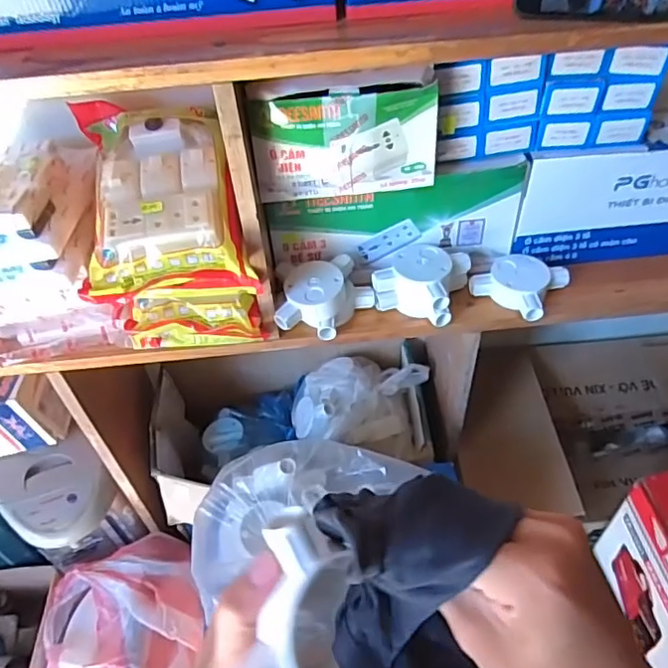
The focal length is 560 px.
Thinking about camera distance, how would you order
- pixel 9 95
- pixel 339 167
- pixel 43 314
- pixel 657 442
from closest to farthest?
pixel 339 167 < pixel 43 314 < pixel 9 95 < pixel 657 442

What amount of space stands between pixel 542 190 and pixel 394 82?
22.7 centimetres

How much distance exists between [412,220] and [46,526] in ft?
2.13

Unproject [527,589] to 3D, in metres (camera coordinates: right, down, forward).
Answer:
(0.075, 0.100, 0.219)

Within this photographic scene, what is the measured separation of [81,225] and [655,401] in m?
0.89

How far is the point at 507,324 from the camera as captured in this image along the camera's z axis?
0.65m

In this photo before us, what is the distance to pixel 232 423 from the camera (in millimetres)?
893

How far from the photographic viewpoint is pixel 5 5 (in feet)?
1.43

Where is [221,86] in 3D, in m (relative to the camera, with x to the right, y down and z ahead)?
(-0.086, -0.188, 0.428)

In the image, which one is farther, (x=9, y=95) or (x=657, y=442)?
(x=657, y=442)

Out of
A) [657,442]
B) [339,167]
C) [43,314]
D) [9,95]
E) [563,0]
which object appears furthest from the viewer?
[657,442]

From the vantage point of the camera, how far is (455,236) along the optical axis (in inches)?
25.28

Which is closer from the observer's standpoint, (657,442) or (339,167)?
(339,167)

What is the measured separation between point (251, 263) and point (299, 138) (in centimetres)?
12.6

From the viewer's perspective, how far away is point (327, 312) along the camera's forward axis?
603mm

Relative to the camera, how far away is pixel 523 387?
2.954ft

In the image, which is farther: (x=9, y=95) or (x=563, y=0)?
(x=9, y=95)

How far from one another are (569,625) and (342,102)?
41.7cm

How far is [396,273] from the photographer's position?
614 millimetres

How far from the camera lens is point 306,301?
59.8cm

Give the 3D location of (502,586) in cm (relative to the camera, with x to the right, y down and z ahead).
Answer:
(6.7, 10.1, 22.5)

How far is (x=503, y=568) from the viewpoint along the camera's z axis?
0.22 m

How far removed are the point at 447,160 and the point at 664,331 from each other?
0.64 metres
